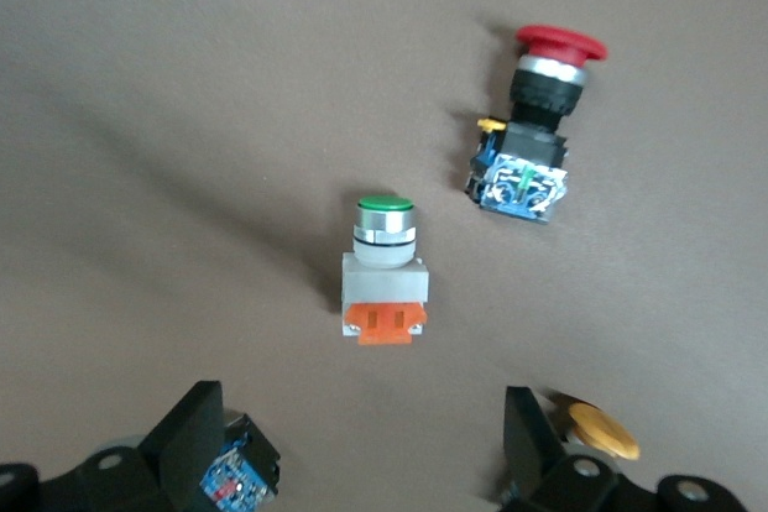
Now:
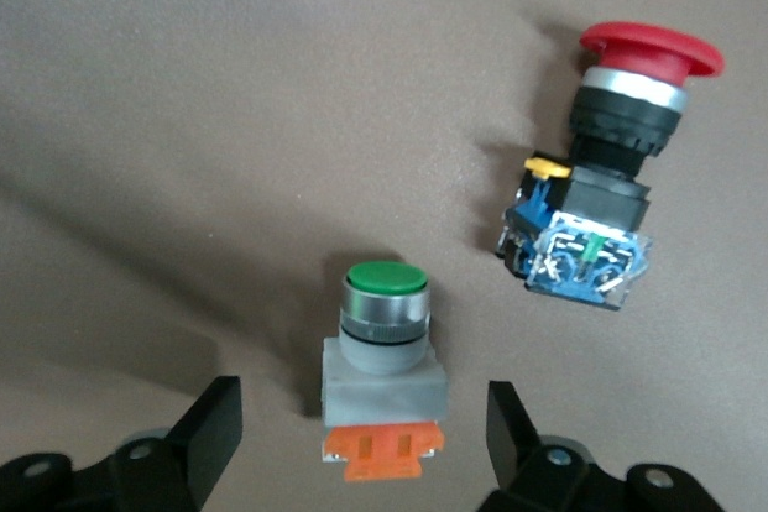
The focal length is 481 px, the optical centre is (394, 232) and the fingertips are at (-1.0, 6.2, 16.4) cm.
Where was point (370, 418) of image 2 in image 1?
[375, 298]
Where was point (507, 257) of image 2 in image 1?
[470, 191]
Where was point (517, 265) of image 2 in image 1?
[476, 194]
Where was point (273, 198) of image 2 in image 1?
[306, 152]
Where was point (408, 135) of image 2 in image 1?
[399, 107]
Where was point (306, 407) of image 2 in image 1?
[330, 305]
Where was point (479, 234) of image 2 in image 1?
[452, 177]
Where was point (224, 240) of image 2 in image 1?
[272, 182]
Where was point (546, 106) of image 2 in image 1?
[496, 84]
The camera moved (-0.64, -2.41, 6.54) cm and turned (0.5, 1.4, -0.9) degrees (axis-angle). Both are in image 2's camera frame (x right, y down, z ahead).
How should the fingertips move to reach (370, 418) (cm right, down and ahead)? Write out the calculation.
In image 1: (375, 298)
Lens distortion: small
Without the rotation = (375, 298) rotated by (-0.5, -1.4, 0.9) degrees = (362, 302)
Parallax in y = 302 − 418 = -116 px
Pixels from centre = 302 − 232 = 70 px
Depth = (focal length × move down − pixels from centre × move ahead) ÷ parallax = (481 × (-2.41) − 70 × 6.54) ÷ (-116) = (-1159.21 − 457.8) ÷ (-116) = -1617.01 ÷ (-116) = 13.9 cm
Right of the camera = (x − centre x) × depth ÷ focal length = (370 − 394) × 13.9 ÷ 481 = -0.7 cm
Down from the camera = (y − centre y) × depth ÷ focal length = (418 − 232) × 13.9 ÷ 481 = 5.4 cm
From the fingertips = (right, down, depth) − fingertips = (-0.7, 5.4, 13.9) − (-1.0, 6.2, 16.4) = (0.3, -0.8, -2.5) cm
Between the fingers? yes
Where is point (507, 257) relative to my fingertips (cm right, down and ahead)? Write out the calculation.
In image 1: (470, 191)
Lens distortion: small
Without the rotation = (470, 191) rotated by (-0.5, -1.4, 0.9) degrees = (459, 196)
Parallax in y = 196 − 257 = -61 px
Pixels from centre = 196 − 232 = -36 px
Depth = (focal length × move down − pixels from centre × move ahead) ÷ parallax = (481 × (-2.41) − (-36) × 6.54) ÷ (-61) = (-1159.21 − (-235.44)) ÷ (-61) = -923.77 ÷ (-61) = 15.1 cm
Right of the camera = (x − centre x) × depth ÷ focal length = (507 − 394) × 15.1 ÷ 481 = 3.5 cm
Down from the camera = (y − centre y) × depth ÷ focal length = (257 − 232) × 15.1 ÷ 481 = 0.8 cm
From the fingertips = (right, down, depth) − fingertips = (3.5, 0.8, 15.1) − (-1.0, 6.2, 16.4) = (4.5, -5.4, -1.3) cm
Between the fingers? no
